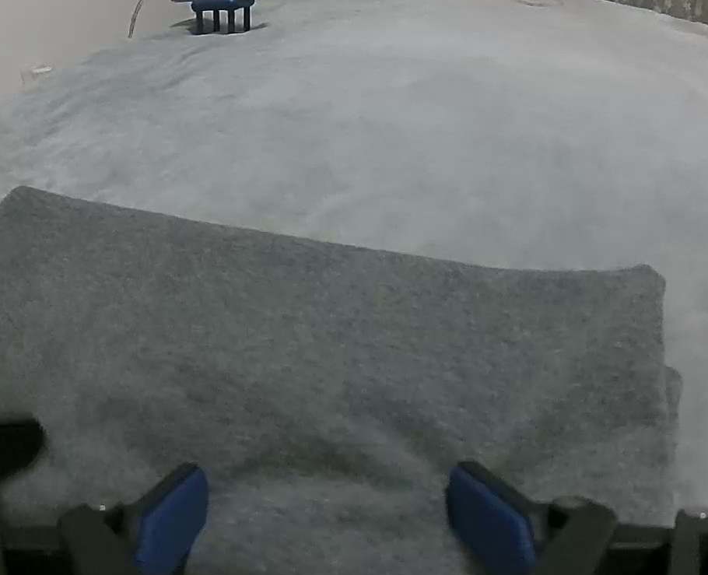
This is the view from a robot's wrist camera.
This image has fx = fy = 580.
straight-line distance the light grey bed cover seen at 441,119 to pixel 99,296 = 301 mm
true distance the blue stand seen at 224,7 to pixel 548,55 = 450 mm
relative depth the blue stand seen at 224,7 wrt the light grey bed cover seen at 441,119 = 329 mm
depth at pixel 548,55 = 621 mm
